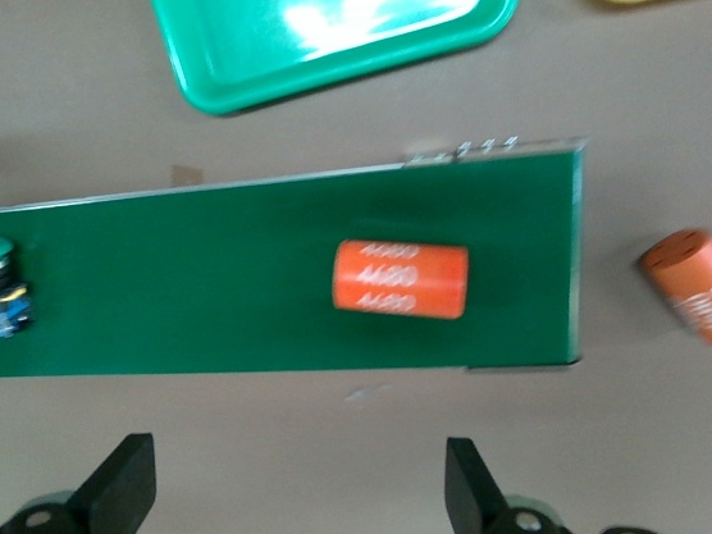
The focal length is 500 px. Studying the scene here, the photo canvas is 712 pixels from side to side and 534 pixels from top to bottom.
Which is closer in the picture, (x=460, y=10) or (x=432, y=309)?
(x=432, y=309)

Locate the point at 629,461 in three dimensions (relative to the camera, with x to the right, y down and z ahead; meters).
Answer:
(0.249, 0.178, 0.456)

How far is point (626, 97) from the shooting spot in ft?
1.184

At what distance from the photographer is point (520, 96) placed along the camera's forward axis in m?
0.370

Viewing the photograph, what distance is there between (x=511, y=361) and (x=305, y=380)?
0.200 meters

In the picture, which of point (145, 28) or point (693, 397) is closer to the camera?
point (145, 28)

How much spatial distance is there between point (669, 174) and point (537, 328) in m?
0.154

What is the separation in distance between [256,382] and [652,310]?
14.01 inches

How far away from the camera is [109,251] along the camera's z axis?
37.9 cm

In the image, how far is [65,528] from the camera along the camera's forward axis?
0.101 meters

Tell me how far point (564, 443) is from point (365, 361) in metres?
0.221

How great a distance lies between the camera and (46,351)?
0.417 m

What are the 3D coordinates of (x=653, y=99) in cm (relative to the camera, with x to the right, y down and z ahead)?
(21.2, -12.0, 35.9)

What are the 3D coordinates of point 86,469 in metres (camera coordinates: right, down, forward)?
(-0.311, 0.234, 0.554)

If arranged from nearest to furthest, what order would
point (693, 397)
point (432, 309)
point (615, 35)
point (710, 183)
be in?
point (432, 309) → point (615, 35) → point (710, 183) → point (693, 397)

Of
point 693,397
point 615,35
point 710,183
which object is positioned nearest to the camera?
point 615,35

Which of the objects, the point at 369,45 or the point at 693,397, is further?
the point at 693,397

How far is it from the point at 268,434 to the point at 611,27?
0.457 m

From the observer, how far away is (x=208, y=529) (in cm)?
55.9

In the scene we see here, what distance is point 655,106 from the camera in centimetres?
36.1

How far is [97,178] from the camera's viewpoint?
436 millimetres

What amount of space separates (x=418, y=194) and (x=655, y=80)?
190 mm

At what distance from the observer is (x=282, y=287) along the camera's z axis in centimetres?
36.8
